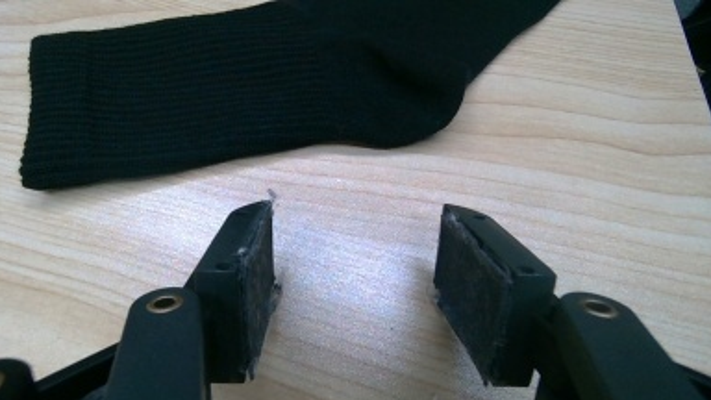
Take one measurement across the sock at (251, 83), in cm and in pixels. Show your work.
True size ≈ 16.3 cm
Opposite edges: (30, 111), (495, 54)
Apparent size = √((495 - 30)² + (111 - 54)²) = 468 px
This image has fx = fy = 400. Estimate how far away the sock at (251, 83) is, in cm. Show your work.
Distance = focal length × true size / apparent size = 400 × 16.3 / 468 = 13.9 cm
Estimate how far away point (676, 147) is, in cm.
13.3
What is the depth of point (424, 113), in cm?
13.1
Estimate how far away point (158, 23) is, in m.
0.154
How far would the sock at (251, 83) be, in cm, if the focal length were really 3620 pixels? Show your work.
Distance = focal length × true size / apparent size = 3620 × 16.3 / 468 = 126.1 cm
